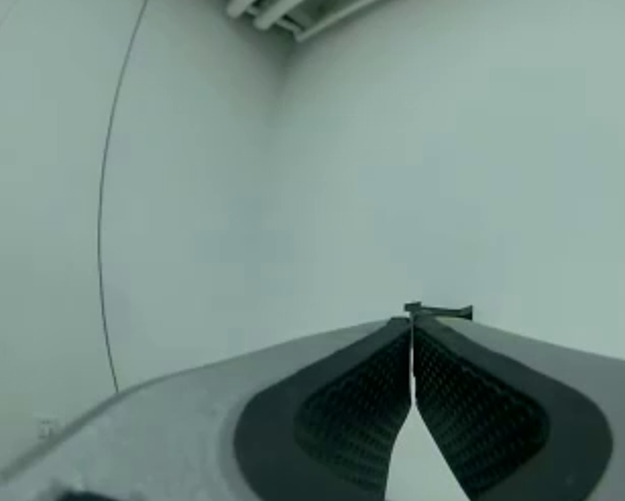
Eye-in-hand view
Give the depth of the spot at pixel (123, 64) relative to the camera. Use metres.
1.214 m.
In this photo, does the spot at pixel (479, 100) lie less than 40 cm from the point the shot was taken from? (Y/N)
N.
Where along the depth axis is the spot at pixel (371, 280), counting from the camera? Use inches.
43.4 in.
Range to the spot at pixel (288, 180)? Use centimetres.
154.2 cm.
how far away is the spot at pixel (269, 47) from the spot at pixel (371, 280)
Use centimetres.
153.5 cm.
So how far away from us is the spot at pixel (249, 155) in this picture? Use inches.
64.9 in.
